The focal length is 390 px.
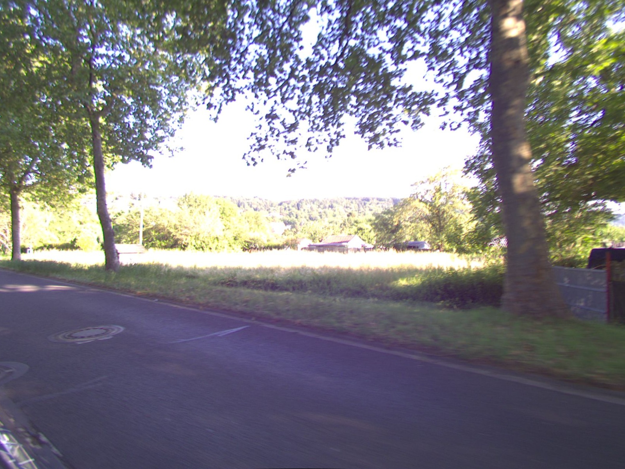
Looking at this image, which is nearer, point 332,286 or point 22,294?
point 22,294

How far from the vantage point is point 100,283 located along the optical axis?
1159cm

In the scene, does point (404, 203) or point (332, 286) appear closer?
point (332, 286)

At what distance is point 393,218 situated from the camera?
158 ft

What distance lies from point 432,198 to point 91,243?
4935cm

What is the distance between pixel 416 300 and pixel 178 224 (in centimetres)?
4644

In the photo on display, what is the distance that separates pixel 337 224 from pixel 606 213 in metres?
65.5

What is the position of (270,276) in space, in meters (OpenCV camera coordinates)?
(-2.14, 2.06, 19.77)

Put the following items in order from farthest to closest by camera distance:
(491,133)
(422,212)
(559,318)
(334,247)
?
1. (334,247)
2. (422,212)
3. (559,318)
4. (491,133)

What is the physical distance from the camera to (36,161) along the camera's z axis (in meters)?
25.9

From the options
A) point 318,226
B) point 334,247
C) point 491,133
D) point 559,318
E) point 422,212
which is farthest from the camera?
point 318,226

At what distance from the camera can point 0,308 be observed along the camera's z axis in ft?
26.7

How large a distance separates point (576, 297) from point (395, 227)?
4028cm

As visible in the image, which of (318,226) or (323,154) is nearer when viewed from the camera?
(323,154)

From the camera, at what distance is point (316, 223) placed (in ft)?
241

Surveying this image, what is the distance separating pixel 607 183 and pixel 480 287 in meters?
6.46

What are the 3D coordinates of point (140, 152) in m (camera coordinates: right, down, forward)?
(-6.80, -3.14, 15.22)

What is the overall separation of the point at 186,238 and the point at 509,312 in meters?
48.5

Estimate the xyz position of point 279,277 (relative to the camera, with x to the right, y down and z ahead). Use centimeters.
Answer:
(-167, 214, 2000)

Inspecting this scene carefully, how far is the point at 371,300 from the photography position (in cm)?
1574

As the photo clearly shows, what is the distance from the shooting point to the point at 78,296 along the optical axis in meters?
9.77

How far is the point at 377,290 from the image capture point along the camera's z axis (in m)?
17.4

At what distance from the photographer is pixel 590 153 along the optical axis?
33.5ft
